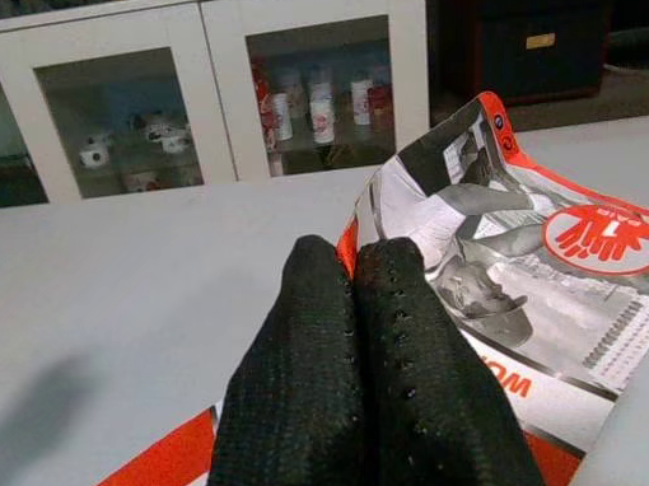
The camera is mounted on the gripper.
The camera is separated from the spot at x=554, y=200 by 5.9 inches.
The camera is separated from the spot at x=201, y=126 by 34.4 inches.
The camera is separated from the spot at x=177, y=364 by 10.2 inches.
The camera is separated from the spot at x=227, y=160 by 35.7 inches.
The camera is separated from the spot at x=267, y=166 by 36.0 inches.
